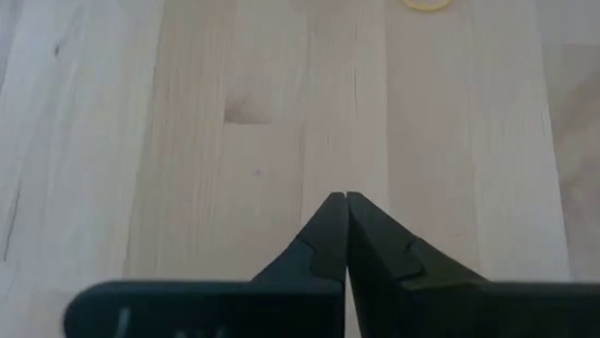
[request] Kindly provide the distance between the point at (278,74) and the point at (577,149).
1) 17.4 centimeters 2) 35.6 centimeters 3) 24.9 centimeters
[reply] 1)
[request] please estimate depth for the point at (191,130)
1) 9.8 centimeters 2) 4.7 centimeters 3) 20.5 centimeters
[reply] 3)
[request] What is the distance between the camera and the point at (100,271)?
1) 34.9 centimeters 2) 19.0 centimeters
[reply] 2)
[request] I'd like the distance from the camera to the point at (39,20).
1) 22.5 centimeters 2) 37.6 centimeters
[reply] 1)
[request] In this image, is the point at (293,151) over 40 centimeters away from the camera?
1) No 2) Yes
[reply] 1)
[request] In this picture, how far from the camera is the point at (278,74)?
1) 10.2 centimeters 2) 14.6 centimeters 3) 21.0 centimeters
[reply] 3)
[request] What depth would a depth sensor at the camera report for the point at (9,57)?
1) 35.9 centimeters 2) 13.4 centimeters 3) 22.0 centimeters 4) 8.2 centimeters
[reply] 3)
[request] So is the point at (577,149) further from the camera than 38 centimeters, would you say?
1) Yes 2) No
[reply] 2)
